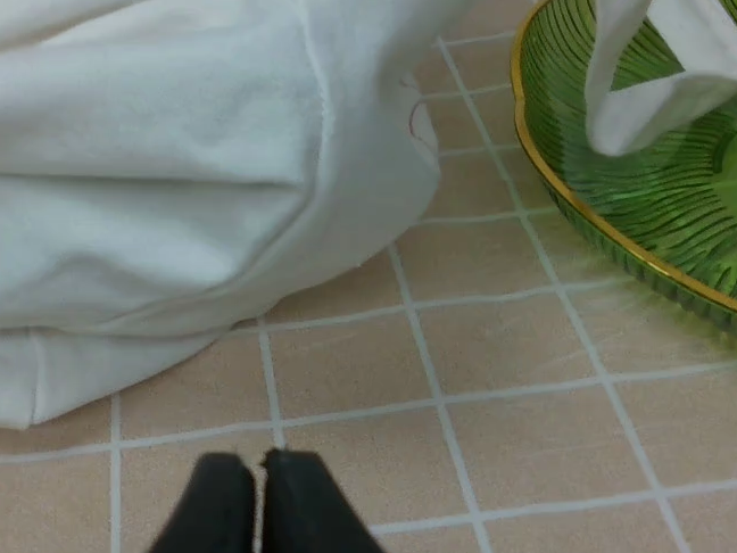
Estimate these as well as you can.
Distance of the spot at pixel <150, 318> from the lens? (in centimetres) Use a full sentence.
The spot at pixel <150, 318> is at a depth of 25.4 cm.
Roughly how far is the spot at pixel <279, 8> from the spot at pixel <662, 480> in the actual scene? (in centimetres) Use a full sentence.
Taking depth into account, the spot at pixel <279, 8> and the spot at pixel <662, 480> are 16.4 cm apart.
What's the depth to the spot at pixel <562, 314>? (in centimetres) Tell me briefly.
The spot at pixel <562, 314> sits 33.1 cm from the camera.
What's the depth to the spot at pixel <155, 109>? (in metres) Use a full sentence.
Looking through the camera, the spot at pixel <155, 109> is about 0.200 m away.
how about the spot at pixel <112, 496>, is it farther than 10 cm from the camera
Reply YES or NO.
YES
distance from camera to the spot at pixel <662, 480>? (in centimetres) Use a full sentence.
In camera coordinates, the spot at pixel <662, 480> has a depth of 28.5 cm.
